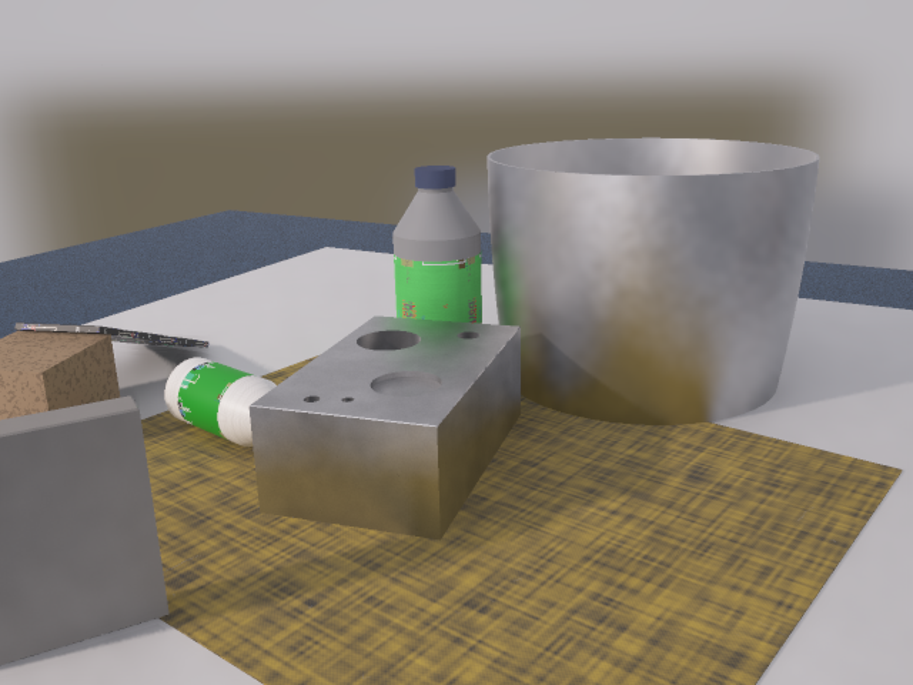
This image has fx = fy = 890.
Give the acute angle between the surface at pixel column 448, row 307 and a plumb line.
Roughly 0 degrees

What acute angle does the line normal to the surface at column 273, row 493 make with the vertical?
Roughly 90 degrees

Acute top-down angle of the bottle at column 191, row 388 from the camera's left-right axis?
Roughly 40 degrees

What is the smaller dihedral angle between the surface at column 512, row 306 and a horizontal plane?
Roughly 85 degrees

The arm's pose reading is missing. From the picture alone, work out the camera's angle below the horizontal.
Roughly 18 degrees

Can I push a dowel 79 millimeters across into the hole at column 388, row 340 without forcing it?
Nope

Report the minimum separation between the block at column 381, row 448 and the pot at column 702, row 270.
Roughly 15 millimeters

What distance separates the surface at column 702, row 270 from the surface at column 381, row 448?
Roughly 230 millimeters

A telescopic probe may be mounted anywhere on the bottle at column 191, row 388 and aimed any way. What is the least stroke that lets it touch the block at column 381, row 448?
Roughly 11 millimeters

